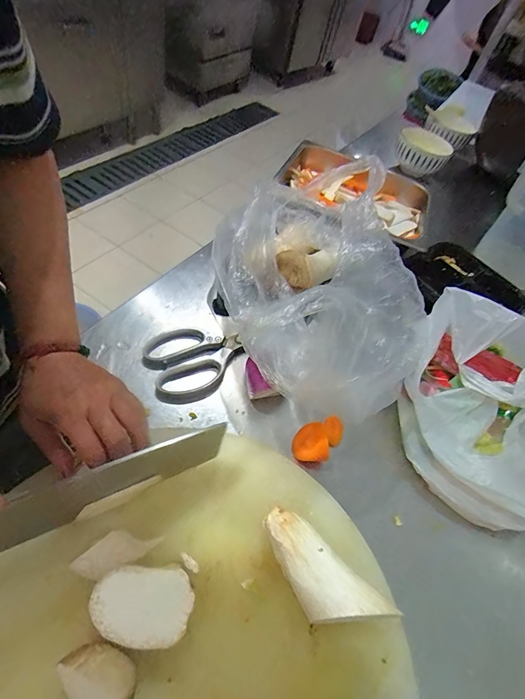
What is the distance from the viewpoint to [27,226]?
318 mm

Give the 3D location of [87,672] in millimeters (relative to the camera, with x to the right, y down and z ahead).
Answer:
(-121, 224, 245)

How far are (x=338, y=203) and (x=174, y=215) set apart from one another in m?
1.564

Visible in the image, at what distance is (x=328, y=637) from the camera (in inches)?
12.05

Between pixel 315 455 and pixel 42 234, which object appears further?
pixel 315 455

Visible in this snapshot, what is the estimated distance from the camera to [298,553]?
307 millimetres

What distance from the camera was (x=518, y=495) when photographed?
402mm

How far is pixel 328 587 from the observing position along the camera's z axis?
29.6 cm

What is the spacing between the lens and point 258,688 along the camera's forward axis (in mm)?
281

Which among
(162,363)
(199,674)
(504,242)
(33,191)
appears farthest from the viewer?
(504,242)

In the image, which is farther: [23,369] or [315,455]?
[315,455]

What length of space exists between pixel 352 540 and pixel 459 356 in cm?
26.7

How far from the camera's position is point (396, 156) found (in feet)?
3.397

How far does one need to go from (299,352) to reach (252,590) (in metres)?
0.235

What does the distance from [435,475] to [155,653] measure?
34.6 centimetres

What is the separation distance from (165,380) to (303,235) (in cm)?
32.2

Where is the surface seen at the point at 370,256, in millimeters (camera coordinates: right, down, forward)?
(128, -110, 418)

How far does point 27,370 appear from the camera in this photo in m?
0.316

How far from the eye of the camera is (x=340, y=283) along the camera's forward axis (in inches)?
14.90

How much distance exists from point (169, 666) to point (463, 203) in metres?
1.192

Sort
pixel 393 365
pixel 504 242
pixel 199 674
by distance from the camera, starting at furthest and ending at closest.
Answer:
1. pixel 504 242
2. pixel 393 365
3. pixel 199 674

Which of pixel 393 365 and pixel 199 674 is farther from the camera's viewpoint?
pixel 393 365

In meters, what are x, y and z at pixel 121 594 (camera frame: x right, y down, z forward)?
(-0.114, 0.198, 0.285)
